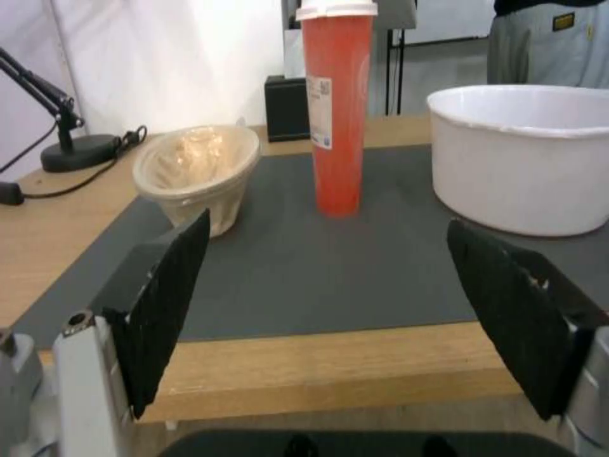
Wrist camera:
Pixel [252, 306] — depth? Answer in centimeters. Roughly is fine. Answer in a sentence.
Pixel [252, 306] lies at roughly 27 cm from the camera.
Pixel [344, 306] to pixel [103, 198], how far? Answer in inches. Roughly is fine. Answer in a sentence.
The direct distance between pixel [344, 306] and pixel [103, 198] works out to 17 in.
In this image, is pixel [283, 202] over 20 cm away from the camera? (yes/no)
yes
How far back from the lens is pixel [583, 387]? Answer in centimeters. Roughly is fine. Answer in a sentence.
Looking through the camera, pixel [583, 387] is about 7 cm away.
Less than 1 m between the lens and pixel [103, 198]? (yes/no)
yes
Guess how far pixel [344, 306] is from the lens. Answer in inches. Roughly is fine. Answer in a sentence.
Measured from the camera, pixel [344, 306] is 10 in away.
